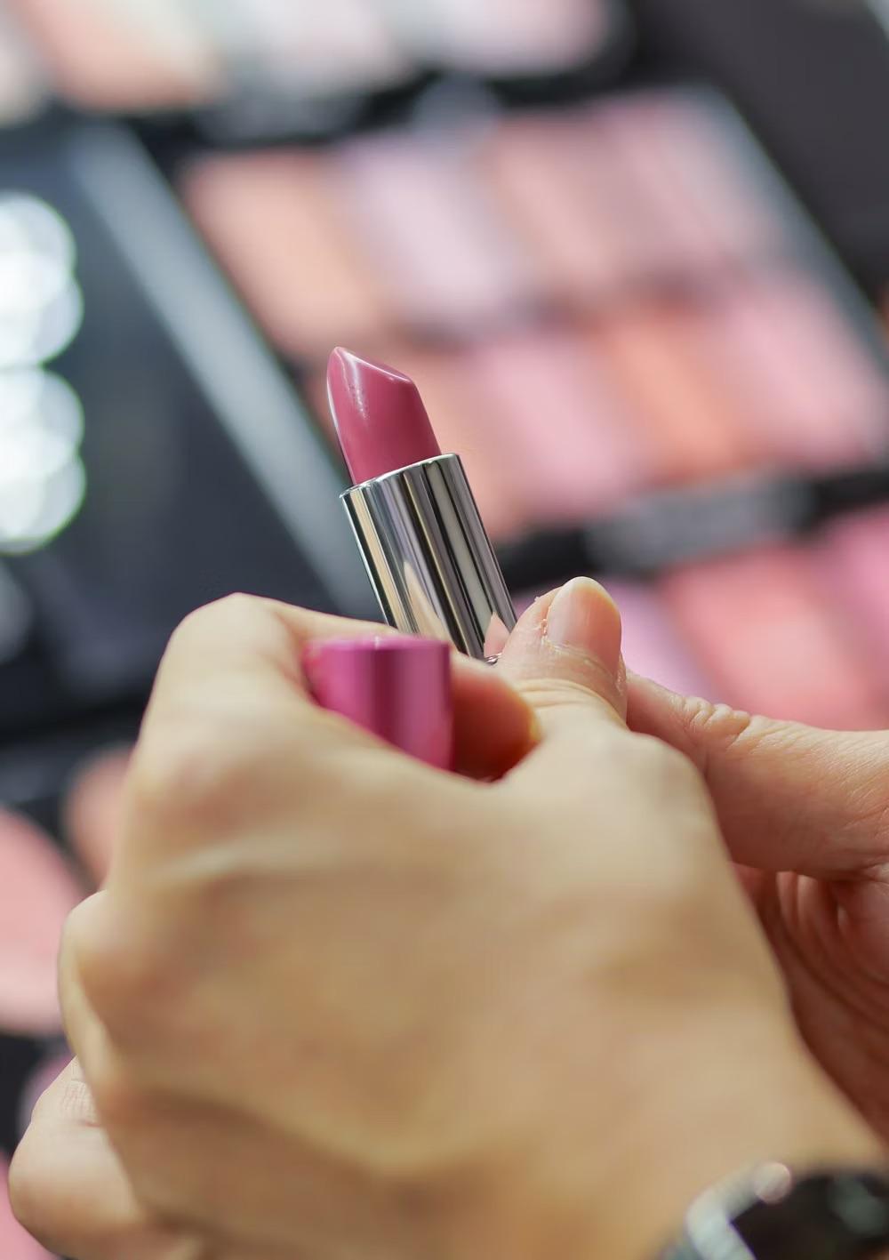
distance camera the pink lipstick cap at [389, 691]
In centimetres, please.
25 centimetres.
